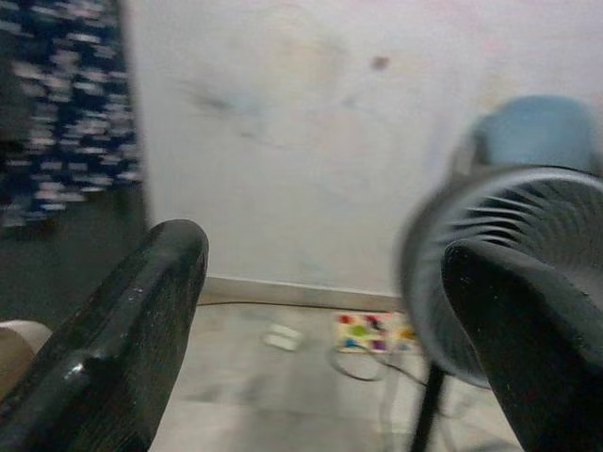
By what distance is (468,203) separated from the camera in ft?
1.269

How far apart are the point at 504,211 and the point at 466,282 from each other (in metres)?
0.340

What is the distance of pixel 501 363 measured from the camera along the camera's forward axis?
0.078 metres

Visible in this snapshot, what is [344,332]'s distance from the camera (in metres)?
1.264

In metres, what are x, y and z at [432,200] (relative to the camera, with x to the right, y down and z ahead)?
(0.144, -0.030, 0.433)

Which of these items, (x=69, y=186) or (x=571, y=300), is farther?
(x=69, y=186)

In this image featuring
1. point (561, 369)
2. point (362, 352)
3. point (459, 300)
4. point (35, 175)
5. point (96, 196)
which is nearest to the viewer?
point (561, 369)

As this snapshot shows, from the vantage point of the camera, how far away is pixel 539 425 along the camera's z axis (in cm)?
6.7

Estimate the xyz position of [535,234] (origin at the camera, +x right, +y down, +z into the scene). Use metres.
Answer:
(0.240, 0.007, 0.398)

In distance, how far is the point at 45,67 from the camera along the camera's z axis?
76.9cm

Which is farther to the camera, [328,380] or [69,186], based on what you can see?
[328,380]

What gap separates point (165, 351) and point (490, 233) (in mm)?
389

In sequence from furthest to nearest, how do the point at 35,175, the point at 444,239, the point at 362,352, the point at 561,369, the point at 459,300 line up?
the point at 362,352 > the point at 35,175 > the point at 444,239 > the point at 459,300 > the point at 561,369

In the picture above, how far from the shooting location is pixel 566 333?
0.201ft

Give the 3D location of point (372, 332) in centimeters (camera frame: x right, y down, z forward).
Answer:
(22.5, 35.1, 127.2)

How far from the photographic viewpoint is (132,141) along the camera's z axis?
96.3 cm

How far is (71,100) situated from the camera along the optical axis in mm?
830

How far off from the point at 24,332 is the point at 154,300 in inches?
10.77

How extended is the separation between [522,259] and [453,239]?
1.101 feet

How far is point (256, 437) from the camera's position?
90.7cm

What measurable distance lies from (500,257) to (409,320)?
37.0 cm

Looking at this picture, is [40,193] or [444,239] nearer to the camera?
[444,239]
